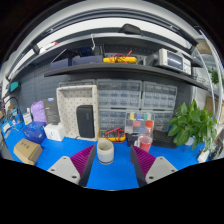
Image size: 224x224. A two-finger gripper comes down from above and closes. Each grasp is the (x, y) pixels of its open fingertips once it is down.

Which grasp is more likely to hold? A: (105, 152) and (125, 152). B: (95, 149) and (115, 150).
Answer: B

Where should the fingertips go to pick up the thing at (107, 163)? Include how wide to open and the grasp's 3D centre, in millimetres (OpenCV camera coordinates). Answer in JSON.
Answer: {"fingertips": [[95, 148], [114, 148]], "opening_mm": 90, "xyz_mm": [-34, 174, 380]}

